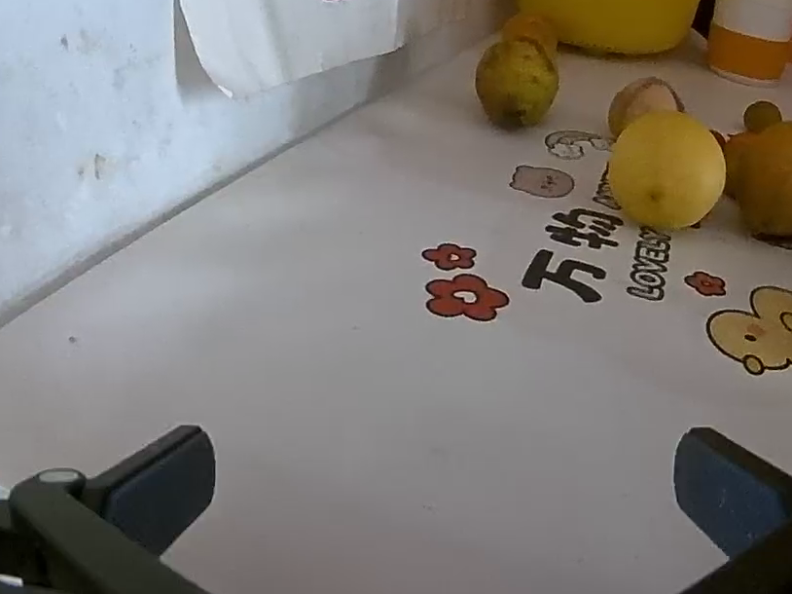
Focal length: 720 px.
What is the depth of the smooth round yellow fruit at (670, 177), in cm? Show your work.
Real span ≈ 5.5 cm
Edges: (635, 121), (698, 221)
Span in pixels = √((698 - 635)² + (221 - 121)²) = 118 px
Distance from the camera = focal length · real span / span in pixels = 720 · 5.5 / 118 = 33.6 cm
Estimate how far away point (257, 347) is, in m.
0.230
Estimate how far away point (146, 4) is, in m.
0.258
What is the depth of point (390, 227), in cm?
31.3
